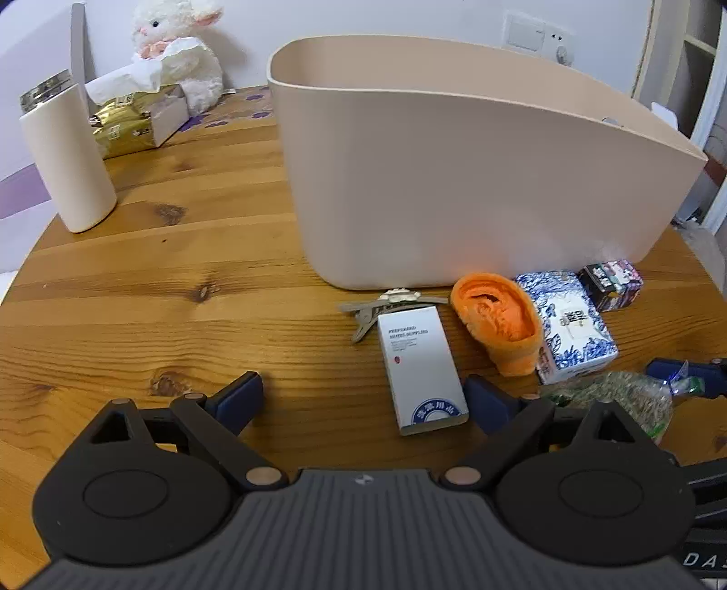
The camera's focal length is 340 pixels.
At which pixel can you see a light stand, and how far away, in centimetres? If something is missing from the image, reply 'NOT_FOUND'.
NOT_FOUND

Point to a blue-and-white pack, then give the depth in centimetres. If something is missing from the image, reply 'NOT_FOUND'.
(568, 327), 15.5 cm

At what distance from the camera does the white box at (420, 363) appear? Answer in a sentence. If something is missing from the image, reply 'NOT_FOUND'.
The white box at (420, 363) sits 15.2 cm from the camera.

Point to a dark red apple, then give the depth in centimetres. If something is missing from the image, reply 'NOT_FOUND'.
NOT_FOUND

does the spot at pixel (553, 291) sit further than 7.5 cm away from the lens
yes

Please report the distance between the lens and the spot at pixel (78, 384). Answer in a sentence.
The estimated depth of the spot at pixel (78, 384) from the camera is 14.6 cm.

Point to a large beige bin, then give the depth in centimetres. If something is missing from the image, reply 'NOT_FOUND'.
(455, 182), 12.9 cm

